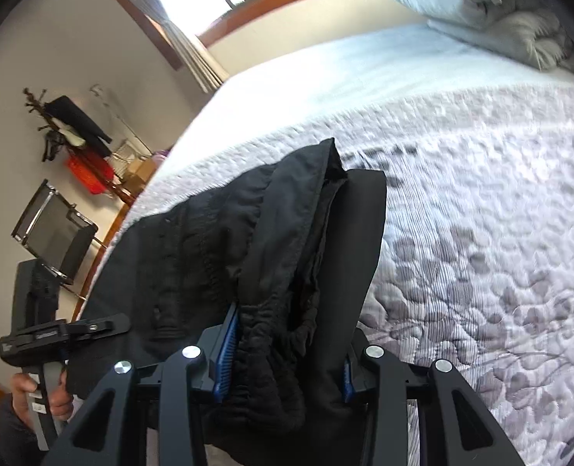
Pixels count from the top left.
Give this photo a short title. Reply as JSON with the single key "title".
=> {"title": "Working Beside a Bed with a Floral Cover"}
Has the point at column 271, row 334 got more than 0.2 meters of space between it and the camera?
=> No
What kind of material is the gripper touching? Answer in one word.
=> Fabric
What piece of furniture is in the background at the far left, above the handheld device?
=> A chair with a metal frame
